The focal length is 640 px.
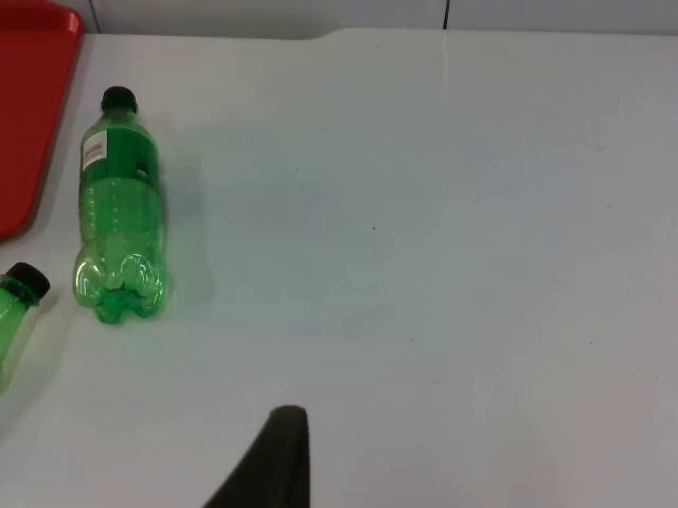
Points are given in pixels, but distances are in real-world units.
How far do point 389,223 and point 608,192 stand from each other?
19.4 centimetres

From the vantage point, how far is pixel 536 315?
1.560 ft

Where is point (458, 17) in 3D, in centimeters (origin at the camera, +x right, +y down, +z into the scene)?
(13.2, -28.1, 71.5)

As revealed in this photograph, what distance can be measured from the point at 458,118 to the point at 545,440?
0.333m

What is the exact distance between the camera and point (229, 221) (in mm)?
536

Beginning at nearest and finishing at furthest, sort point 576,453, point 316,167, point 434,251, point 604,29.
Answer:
point 576,453 → point 434,251 → point 316,167 → point 604,29

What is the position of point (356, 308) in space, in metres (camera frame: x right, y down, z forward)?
(0.014, 0.027, 0.479)

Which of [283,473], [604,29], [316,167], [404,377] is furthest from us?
[604,29]

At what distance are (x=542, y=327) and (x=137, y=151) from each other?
33.7cm

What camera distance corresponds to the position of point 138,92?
2.128 ft

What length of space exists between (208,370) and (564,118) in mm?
417

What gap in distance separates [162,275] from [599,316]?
319 mm

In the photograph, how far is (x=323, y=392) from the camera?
1.427 feet

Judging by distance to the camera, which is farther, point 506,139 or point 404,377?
point 506,139

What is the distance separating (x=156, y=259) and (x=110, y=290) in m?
0.040

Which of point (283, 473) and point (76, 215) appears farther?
point (76, 215)

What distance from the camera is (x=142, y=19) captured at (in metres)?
0.732

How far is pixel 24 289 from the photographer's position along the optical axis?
1.464 feet

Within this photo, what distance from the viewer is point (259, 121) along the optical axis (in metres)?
0.621

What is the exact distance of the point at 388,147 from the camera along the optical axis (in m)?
0.597

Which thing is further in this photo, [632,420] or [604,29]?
[604,29]

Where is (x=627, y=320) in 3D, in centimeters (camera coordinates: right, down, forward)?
(21.1, 3.5, 47.4)

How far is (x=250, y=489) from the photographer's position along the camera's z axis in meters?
0.085
